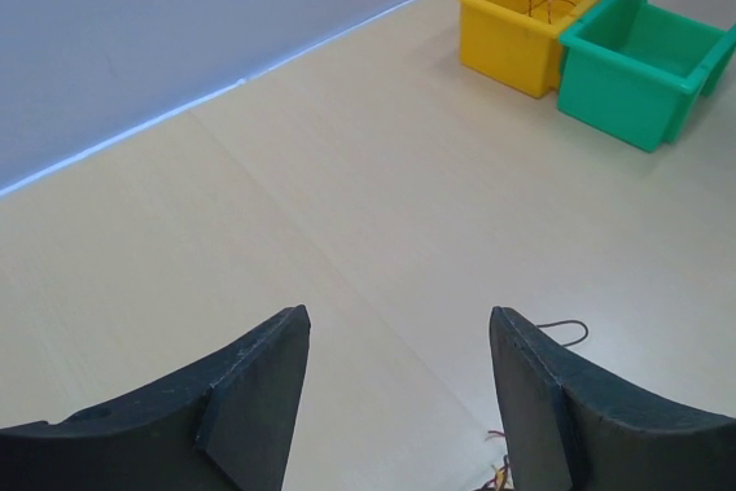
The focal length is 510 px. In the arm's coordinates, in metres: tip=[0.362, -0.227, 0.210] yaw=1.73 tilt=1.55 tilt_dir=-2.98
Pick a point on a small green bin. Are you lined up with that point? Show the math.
Small green bin: at (638, 66)
Spot straight below the gripper: (420, 485)
Error right in the image ≈ 0.179 m
Error up in the image ≈ 0.293 m
Image right, in the arm's axes = (cos(yaw), sin(yaw)) = (cos(1.73), sin(1.73)) = (-0.159, 0.987)
Image up, in the arm's axes = (-sin(yaw), cos(yaw)) = (-0.987, -0.159)
Move = error right × image right + error up × image up = 0.179 × (-0.159, 0.987) + 0.293 × (-0.987, -0.159) = (-0.318, 0.130) m
Target = tip + move = (0.362, -0.227) + (-0.318, 0.130) = (0.044, -0.097) m
Distance to move = √((-0.318)² + 0.130²) = 0.344 m
Lined up (within 0.02 m)? 0.344 ≥ 0.02, so no
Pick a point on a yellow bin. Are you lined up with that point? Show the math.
Yellow bin: at (511, 45)
Spot straight below the gripper: (420, 485)
Error right in the image ≈ 0.088 m
Error up in the image ≈ 0.372 m
Image right, in the arm's axes = (cos(yaw), sin(yaw)) = (cos(1.73), sin(1.73)) = (-0.159, 0.987)
Image up, in the arm's axes = (-sin(yaw), cos(yaw)) = (-0.987, -0.159)
Move = error right × image right + error up × image up = 0.088 × (-0.159, 0.987) + 0.372 × (-0.987, -0.159) = (-0.381, 0.028) m
Target = tip + move = (0.362, -0.227) + (-0.381, 0.028) = (-0.019, -0.199) m
Distance to move = √((-0.381)² + 0.028²) = 0.382 m
Lined up (within 0.02 m)? 0.382 ≥ 0.02, so no
